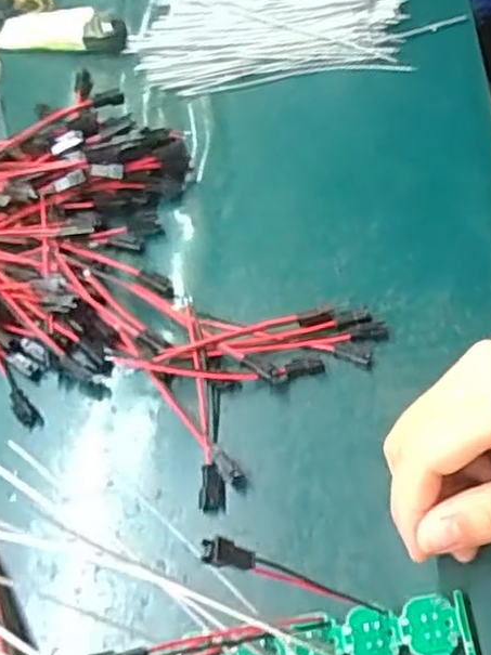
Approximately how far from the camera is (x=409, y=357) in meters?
0.355

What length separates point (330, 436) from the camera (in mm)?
342

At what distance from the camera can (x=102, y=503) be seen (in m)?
0.346

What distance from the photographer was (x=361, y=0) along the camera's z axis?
48.1 centimetres

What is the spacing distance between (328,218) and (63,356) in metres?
0.156

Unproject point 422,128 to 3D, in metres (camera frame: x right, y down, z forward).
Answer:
(0.103, -0.117, 0.432)

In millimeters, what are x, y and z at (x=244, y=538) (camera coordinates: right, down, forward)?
(0, 91, 327)

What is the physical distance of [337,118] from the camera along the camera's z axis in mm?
451

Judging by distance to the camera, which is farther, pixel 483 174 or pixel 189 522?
pixel 483 174

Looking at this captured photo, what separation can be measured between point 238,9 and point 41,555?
0.356m

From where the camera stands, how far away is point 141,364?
14.21 inches

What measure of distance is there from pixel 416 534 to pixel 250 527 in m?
0.083

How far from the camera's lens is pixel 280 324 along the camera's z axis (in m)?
0.368

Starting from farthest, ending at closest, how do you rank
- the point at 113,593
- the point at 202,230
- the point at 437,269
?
the point at 202,230 → the point at 437,269 → the point at 113,593

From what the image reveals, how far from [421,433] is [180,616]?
0.125 m

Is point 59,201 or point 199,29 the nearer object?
point 59,201

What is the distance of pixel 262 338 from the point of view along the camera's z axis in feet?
1.206

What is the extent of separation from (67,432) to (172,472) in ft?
0.185

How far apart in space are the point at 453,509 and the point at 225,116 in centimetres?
28.8

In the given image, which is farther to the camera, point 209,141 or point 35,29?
point 35,29

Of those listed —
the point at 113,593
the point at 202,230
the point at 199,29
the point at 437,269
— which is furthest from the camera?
the point at 199,29

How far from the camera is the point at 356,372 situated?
355 mm

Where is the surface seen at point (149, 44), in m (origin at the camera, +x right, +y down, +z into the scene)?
(-0.062, -0.183, 0.493)
